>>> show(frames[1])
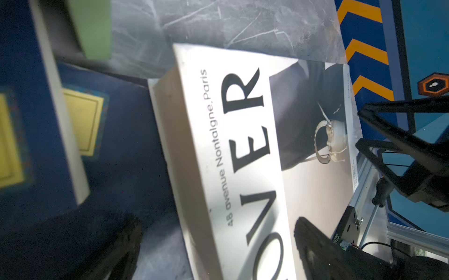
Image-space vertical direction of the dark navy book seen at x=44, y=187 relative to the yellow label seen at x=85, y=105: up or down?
down
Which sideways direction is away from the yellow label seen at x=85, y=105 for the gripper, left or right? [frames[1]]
right
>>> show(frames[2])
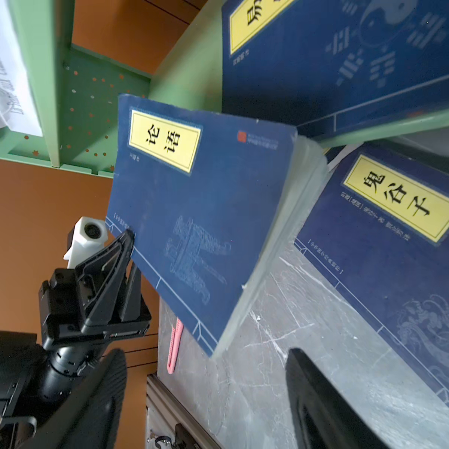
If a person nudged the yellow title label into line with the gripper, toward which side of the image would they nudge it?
left
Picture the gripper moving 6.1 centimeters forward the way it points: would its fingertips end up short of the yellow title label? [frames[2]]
yes
